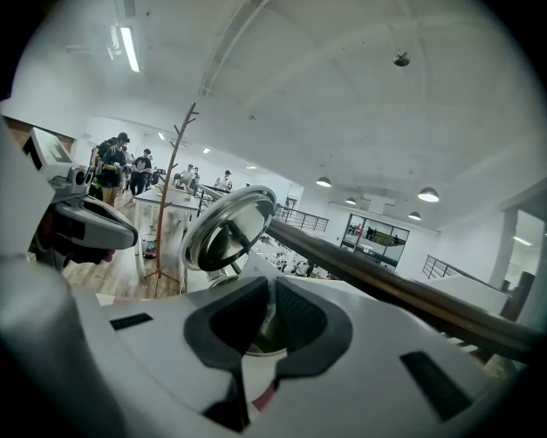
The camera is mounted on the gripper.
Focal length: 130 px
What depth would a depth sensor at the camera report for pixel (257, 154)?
Close to 4.49 metres.
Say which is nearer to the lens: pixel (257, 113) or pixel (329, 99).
Pixel (329, 99) is closest.
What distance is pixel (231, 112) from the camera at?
Close to 3.06 metres.
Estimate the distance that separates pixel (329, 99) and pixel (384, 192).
About 4.43 metres.
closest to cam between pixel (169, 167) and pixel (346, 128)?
It looks like pixel (169, 167) is nearer.
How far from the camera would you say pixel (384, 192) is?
4.52 metres or so.
